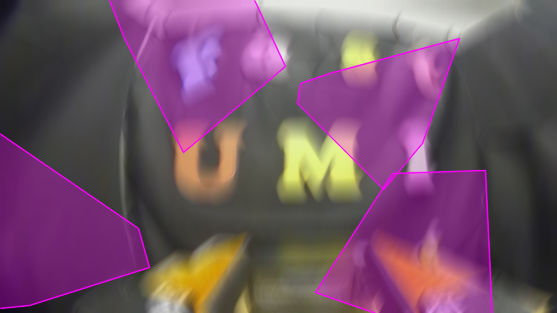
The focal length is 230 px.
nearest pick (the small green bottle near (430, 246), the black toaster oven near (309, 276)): black toaster oven
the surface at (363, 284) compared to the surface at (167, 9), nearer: surface at (363, 284)
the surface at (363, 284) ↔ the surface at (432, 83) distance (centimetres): 115
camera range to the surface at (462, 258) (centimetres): 78
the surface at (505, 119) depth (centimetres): 69
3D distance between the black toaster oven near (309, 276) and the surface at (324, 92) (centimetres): 84
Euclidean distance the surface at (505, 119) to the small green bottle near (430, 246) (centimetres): 84
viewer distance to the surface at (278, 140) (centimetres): 94
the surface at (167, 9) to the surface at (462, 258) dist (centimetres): 243
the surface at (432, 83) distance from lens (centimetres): 97
